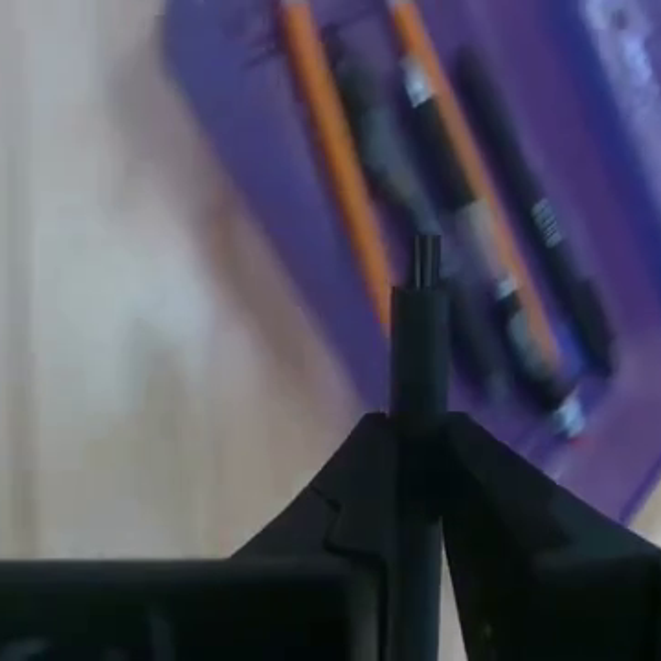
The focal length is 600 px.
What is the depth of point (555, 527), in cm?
6.5
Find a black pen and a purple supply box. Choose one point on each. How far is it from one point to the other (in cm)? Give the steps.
Black pen: at (573, 287), depth: about 24.1 cm
Purple supply box: at (610, 461), depth: about 22.9 cm
Offset across the image: about 6.9 cm
Depth offset = 24.1 - 22.9 = 1.2 cm
Distance = sqrt(offset across the image^2 + depth offset^2) = sqrt(6.9^2 + 1.2^2) = 7.0 cm
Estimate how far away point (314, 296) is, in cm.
17.6
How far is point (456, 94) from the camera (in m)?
0.218
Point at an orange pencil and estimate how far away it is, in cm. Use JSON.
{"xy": [303, 43], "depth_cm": 18.1}
